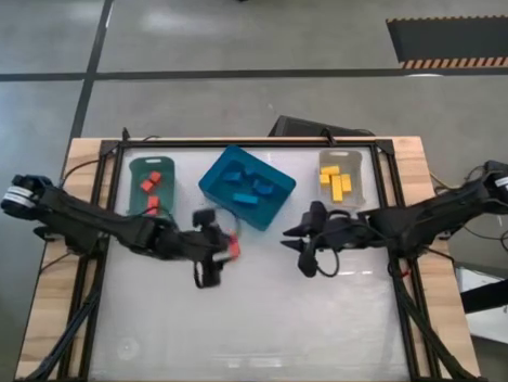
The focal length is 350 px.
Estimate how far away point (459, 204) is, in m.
0.69
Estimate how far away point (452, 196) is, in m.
0.69
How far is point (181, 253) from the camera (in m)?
0.68
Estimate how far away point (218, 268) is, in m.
0.80
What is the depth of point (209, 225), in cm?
76.5
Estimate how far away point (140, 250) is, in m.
0.70
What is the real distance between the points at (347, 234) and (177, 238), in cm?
34.0
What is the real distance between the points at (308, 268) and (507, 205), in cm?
41.1
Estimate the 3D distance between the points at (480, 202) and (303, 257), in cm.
36.5
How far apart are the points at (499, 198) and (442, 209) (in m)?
0.13
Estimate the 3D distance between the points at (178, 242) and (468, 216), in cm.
64.4
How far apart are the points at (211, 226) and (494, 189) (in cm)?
59.8
